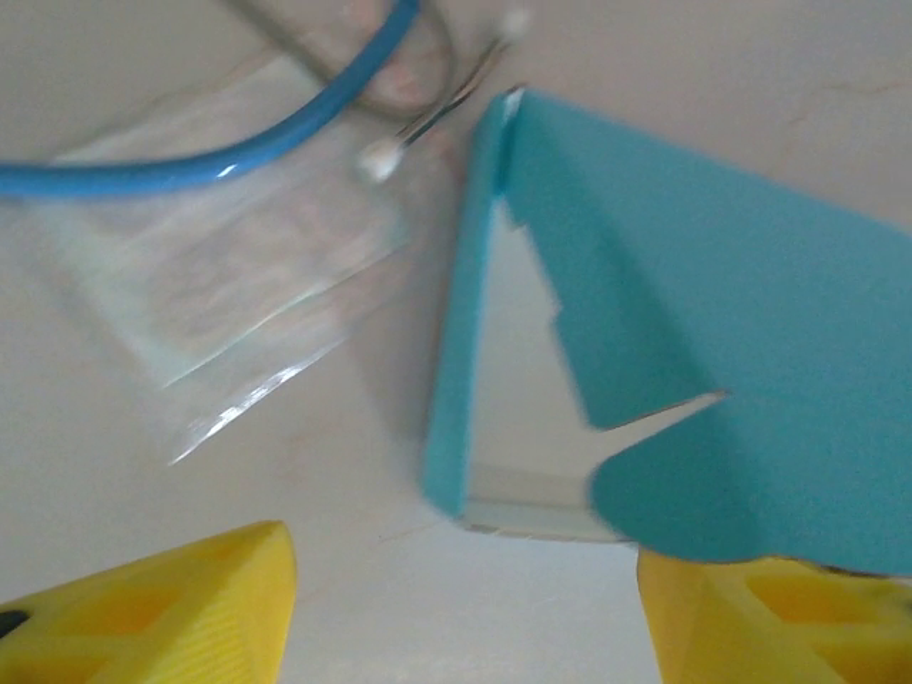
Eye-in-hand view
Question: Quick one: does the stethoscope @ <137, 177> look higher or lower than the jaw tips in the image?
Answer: Higher.

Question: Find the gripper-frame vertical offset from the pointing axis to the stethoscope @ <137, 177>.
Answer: Up 4.7cm.

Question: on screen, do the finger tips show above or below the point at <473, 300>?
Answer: Below.

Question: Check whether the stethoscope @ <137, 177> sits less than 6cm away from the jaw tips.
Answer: Nope.

